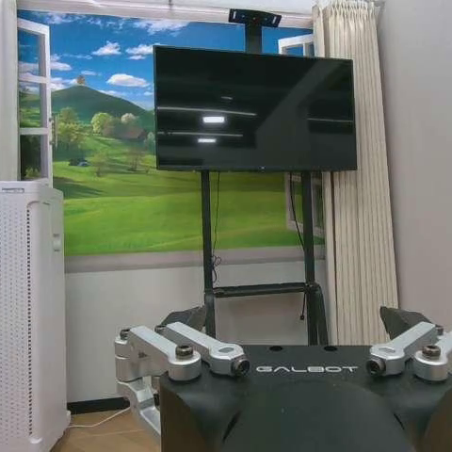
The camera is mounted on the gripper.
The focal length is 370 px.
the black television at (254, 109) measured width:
0.5 m.
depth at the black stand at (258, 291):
1.7 m.
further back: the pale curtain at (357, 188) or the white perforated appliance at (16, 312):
The pale curtain.
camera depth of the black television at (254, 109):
1.7 m.
